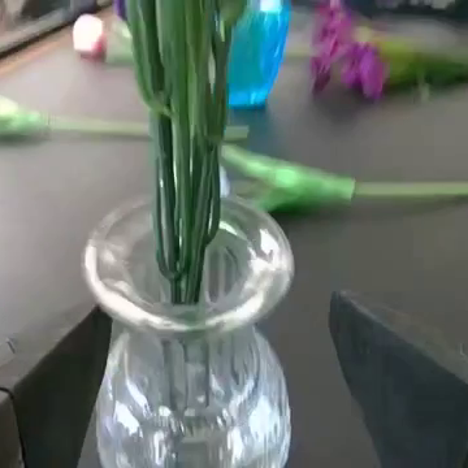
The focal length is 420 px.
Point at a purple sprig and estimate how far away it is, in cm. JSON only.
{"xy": [345, 53], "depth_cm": 42.5}
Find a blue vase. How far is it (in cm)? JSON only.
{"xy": [260, 30], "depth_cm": 37.8}
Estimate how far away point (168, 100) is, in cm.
8.4
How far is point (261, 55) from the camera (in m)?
0.392
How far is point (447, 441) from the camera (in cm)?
6.6
